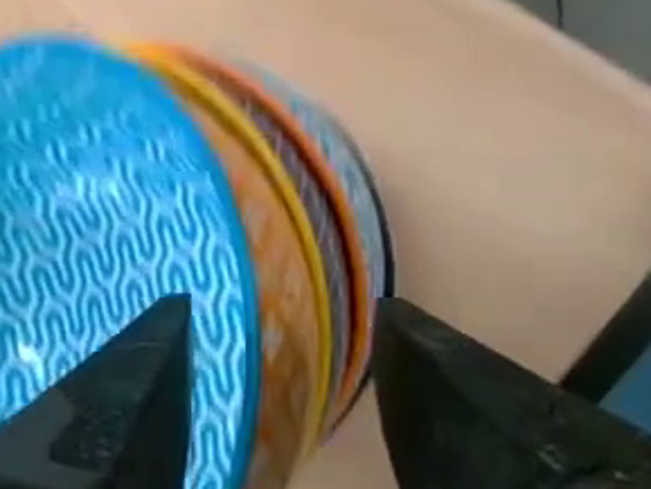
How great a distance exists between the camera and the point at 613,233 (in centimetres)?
23.4

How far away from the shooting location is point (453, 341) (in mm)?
91

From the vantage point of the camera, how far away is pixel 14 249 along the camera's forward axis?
169 mm

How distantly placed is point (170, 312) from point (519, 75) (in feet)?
0.585

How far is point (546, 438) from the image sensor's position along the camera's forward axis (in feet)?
0.223

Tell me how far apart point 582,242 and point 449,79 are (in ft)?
0.216

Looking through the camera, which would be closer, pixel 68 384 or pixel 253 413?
pixel 68 384

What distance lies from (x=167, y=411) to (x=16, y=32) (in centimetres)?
26.0

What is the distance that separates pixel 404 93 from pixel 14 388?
0.510 ft

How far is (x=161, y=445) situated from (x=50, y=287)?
0.102m

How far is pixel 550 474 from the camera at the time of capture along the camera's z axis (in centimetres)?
6.3

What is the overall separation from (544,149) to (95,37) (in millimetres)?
172

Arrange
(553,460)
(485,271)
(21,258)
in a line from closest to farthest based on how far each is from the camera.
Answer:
(553,460), (21,258), (485,271)

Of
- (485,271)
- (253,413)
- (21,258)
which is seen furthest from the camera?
(485,271)

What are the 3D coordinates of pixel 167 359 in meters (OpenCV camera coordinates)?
(-0.018, 0.013, 0.082)

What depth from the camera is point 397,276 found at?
249 mm

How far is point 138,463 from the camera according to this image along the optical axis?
0.225 ft

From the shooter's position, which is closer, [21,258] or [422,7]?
[21,258]

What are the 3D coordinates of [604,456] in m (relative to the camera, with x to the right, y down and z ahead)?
(0.023, 0.017, 0.065)

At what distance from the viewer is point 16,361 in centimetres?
16.9

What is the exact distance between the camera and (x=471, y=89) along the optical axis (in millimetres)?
245

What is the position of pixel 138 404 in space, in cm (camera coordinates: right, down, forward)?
(-1.8, 1.6, 7.0)

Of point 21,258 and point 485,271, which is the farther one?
point 485,271
